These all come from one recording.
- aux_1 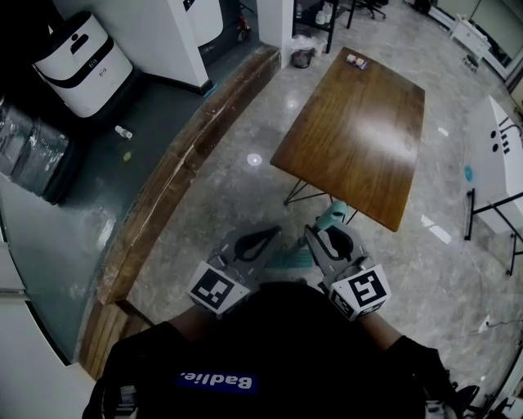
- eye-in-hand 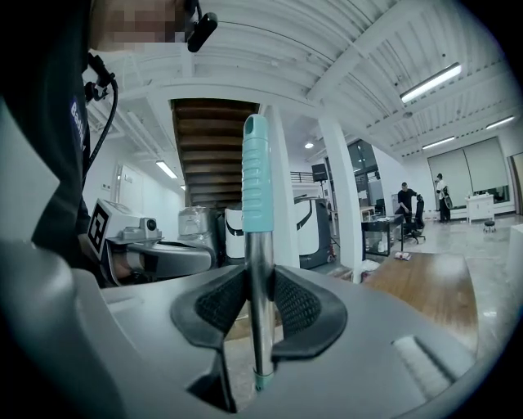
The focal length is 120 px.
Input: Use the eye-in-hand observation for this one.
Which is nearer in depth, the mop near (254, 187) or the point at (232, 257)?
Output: The mop near (254, 187).
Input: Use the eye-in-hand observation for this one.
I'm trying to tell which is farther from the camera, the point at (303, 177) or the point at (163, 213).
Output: The point at (303, 177).
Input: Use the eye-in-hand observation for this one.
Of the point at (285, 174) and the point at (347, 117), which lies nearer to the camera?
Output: The point at (285, 174).
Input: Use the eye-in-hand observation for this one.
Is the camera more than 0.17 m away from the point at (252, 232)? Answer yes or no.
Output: No.
